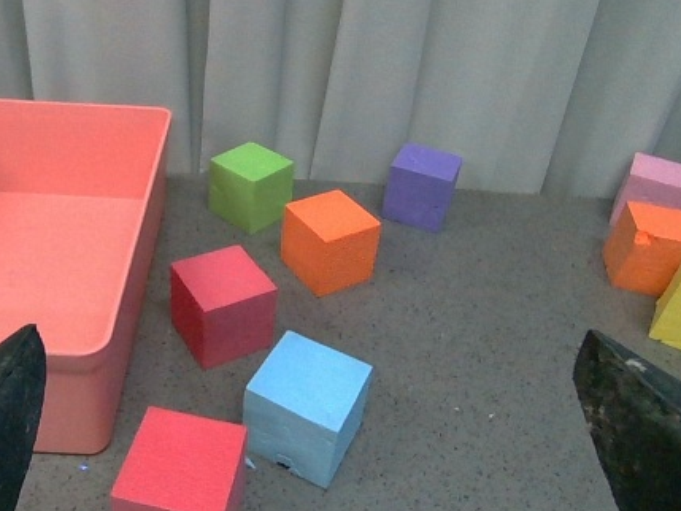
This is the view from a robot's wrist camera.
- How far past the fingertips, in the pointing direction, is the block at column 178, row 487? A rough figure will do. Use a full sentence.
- Along the gripper's pointing direction, the block at column 178, row 487 lies ahead of the fingertips by 14 cm.
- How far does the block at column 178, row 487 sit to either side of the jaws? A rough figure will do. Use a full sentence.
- Relative to the jaws, the side-to-side position of the block at column 178, row 487 is 4 cm to the left.
